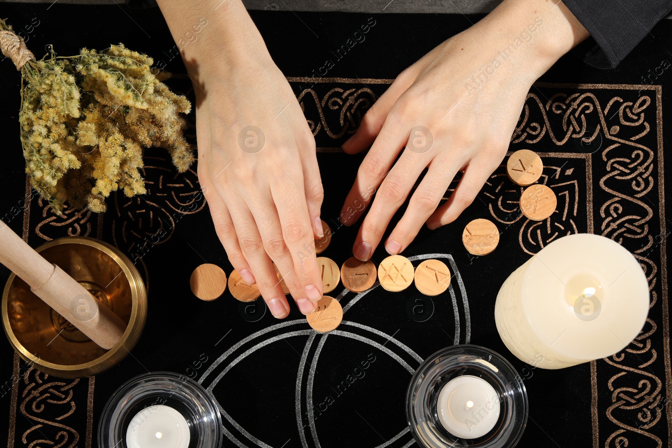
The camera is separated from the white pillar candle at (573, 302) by 15 inches.
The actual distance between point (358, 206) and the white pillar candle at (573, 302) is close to 5 inches.
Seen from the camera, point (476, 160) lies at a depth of 16 inches.
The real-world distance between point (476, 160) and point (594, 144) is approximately 4 inches.
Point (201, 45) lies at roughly 16 inches from the camera.
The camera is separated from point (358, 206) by 16 inches.
